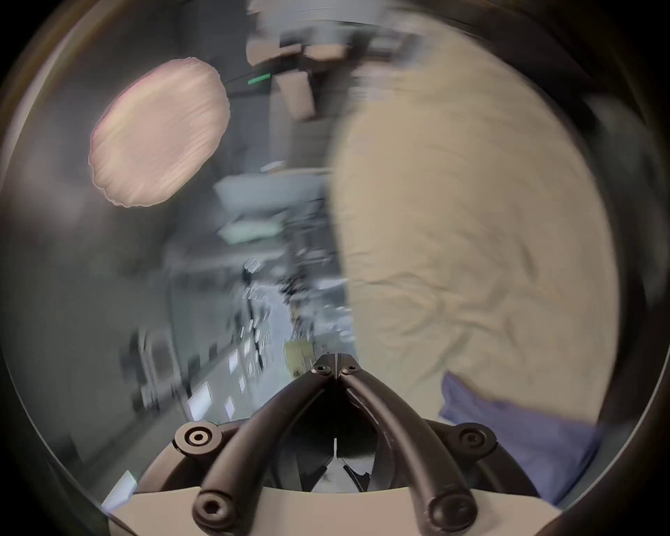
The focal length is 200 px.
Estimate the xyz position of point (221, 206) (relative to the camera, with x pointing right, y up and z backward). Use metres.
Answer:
(-2.159, 1.182, -3.247)

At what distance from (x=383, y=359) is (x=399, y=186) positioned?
0.672 metres

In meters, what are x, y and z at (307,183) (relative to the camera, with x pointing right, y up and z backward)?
(-0.487, 1.534, -3.320)

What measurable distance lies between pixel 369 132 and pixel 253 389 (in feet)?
27.525

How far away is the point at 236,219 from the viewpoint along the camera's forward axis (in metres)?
4.043

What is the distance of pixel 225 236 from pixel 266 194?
173.4 centimetres

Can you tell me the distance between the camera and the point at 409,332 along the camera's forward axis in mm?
553

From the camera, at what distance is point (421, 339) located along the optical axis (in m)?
0.503

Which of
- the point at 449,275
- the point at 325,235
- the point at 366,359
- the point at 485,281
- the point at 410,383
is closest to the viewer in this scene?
the point at 485,281

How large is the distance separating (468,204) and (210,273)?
28.402 ft

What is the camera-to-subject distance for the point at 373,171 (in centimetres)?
56.7

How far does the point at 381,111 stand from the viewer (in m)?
0.443

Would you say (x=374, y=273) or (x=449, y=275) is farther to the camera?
(x=374, y=273)

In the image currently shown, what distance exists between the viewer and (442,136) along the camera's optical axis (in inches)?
11.82

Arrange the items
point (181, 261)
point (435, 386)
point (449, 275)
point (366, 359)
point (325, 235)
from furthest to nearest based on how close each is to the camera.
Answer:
1. point (181, 261)
2. point (325, 235)
3. point (366, 359)
4. point (435, 386)
5. point (449, 275)

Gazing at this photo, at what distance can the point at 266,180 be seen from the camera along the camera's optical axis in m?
2.894

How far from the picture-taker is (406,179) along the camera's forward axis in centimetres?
44.2

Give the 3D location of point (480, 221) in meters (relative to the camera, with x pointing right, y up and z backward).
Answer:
(0.253, 0.083, -0.280)

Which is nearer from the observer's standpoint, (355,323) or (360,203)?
(360,203)

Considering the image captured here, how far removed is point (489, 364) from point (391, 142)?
577 mm

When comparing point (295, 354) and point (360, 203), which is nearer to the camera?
point (360, 203)

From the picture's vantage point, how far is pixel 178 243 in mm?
5495

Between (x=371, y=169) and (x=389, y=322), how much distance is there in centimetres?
52.2
